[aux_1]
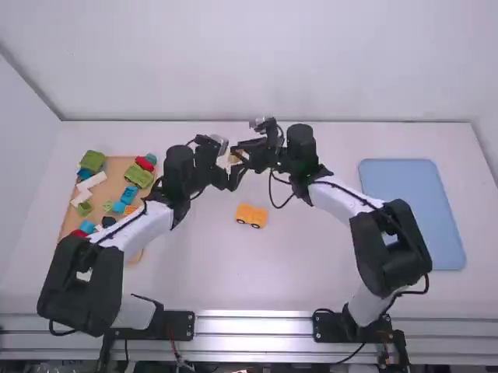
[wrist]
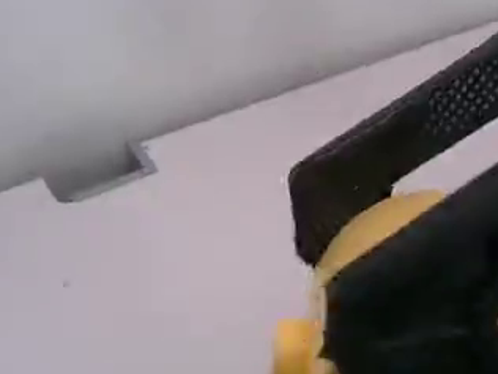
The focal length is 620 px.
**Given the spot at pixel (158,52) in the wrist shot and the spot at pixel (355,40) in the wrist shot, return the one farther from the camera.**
the spot at pixel (355,40) in the wrist shot

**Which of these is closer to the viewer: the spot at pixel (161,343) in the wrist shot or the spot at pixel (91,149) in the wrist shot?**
the spot at pixel (161,343) in the wrist shot

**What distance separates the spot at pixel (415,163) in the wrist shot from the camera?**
roughly 0.092 m

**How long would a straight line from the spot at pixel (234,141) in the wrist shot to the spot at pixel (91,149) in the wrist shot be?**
roughly 0.100 m

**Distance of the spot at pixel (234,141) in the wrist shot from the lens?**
roughly 0.467 m

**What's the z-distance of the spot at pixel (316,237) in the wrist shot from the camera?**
roughly 0.092 m

